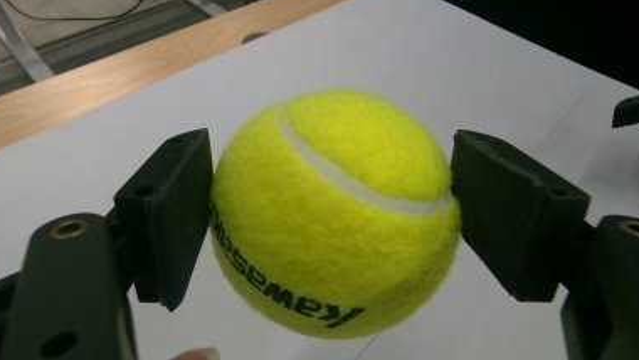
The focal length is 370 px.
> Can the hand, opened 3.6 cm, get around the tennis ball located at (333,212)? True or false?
false
